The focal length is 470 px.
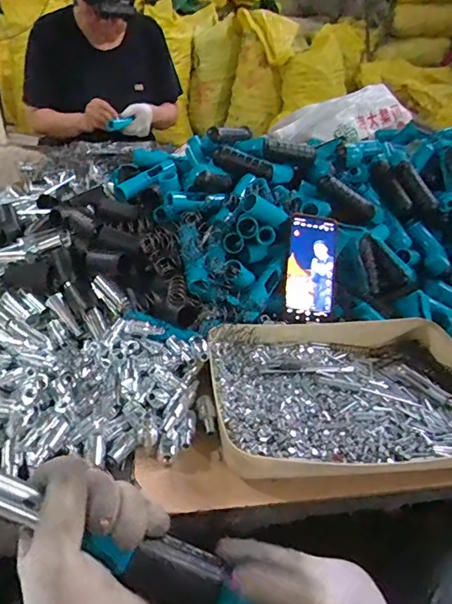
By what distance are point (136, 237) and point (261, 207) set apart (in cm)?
19.4

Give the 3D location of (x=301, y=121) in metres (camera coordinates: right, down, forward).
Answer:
(0.258, -0.620, 1.594)

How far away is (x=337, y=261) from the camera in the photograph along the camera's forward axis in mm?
720

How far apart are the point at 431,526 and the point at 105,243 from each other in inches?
23.79

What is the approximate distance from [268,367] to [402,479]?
0.205 meters

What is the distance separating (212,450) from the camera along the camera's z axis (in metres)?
0.525

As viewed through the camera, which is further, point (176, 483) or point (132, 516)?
point (176, 483)

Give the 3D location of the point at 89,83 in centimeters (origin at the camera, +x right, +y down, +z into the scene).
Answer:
(-42.5, -68.0, 144.2)

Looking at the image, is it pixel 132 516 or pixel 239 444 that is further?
pixel 239 444

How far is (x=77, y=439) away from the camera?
50.0 centimetres

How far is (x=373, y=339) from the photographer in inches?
26.05

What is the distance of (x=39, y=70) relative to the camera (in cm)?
143.4

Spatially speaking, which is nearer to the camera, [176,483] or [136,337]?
[176,483]

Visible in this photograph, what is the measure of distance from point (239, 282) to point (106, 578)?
471 mm

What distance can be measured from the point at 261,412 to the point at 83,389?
204 millimetres

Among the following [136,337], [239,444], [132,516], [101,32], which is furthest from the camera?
[101,32]

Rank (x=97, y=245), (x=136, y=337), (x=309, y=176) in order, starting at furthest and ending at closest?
(x=309, y=176), (x=97, y=245), (x=136, y=337)

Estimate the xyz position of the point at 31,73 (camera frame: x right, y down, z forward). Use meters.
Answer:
(-0.608, -0.714, 1.448)

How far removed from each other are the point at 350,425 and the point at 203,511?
180 millimetres

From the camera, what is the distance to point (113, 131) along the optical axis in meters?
1.305

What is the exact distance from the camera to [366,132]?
1.628 m

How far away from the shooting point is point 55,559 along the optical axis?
0.254 meters

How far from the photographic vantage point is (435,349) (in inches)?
25.39
